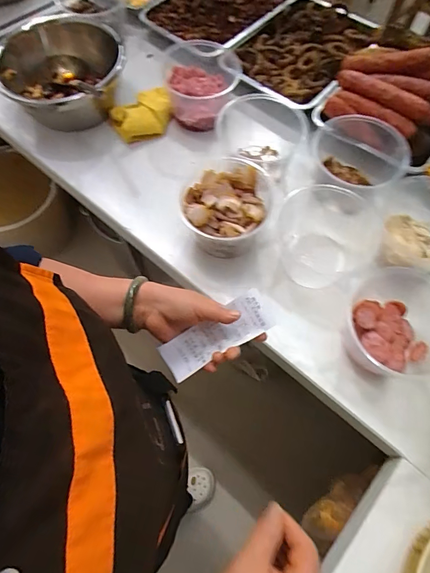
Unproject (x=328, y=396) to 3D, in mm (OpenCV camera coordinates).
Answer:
(183, 178, 596)

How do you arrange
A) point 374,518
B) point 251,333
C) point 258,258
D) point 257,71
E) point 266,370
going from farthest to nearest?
point 266,370 > point 257,71 > point 258,258 > point 374,518 > point 251,333

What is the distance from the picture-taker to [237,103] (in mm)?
815

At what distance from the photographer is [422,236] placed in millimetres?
688

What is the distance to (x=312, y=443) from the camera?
120.4cm

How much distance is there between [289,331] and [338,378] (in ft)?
0.36

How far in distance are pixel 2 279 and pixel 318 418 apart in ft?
3.78

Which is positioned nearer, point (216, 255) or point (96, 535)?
point (96, 535)

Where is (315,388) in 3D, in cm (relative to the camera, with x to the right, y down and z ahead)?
(16.6, 16.8, 60.7)

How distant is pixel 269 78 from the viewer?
851 mm

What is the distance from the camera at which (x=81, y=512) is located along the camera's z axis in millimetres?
219

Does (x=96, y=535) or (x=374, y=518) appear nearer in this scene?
(x=96, y=535)

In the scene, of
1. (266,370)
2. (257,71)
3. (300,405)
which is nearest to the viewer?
(257,71)

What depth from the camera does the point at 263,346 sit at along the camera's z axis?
626 millimetres

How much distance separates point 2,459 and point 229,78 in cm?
85.4

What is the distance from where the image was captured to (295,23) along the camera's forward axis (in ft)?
3.03

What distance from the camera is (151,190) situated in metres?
0.75

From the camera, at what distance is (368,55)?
76.7 centimetres

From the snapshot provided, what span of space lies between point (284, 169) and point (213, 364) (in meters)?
0.47

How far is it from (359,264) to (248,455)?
2.816 ft

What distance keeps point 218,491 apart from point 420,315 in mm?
915

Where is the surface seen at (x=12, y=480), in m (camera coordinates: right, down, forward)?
(-0.103, 0.099, 0.188)

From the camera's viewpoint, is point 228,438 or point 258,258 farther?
point 228,438
